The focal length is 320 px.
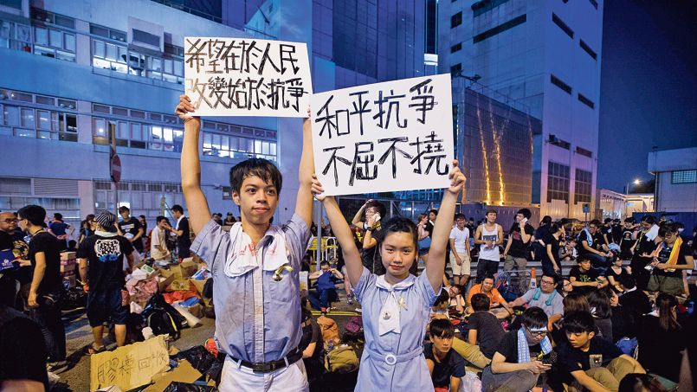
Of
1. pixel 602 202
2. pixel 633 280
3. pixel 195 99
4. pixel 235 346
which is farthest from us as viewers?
pixel 602 202

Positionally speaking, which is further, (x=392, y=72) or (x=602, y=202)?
(x=602, y=202)

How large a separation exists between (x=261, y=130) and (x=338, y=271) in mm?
12751

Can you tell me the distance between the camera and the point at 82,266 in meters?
4.41

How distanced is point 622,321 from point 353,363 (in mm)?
4377

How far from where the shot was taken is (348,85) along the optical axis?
23453mm

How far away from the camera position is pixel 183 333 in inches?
215

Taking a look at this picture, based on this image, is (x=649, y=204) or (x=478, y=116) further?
(x=649, y=204)

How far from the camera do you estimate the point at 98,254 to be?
4336 millimetres

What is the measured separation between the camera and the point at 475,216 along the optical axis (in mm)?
19594

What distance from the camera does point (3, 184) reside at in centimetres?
1228

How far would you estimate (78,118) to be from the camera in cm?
1370

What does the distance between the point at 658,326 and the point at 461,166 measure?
1624 centimetres

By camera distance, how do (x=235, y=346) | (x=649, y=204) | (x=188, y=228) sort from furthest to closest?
(x=649, y=204), (x=188, y=228), (x=235, y=346)

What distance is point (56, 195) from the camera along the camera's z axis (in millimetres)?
13219

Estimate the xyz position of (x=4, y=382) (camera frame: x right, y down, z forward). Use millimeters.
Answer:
(-1142, 619, 1051)

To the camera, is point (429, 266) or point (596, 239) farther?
point (596, 239)

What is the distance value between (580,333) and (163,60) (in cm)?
1912

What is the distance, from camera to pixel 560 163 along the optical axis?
101 feet

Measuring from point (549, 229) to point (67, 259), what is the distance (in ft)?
35.6

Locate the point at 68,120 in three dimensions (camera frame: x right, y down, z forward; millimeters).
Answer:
(-11995, -3231, 13562)

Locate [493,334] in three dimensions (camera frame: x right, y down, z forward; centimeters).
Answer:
(197, 189, 431)

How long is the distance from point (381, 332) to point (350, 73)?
23703mm
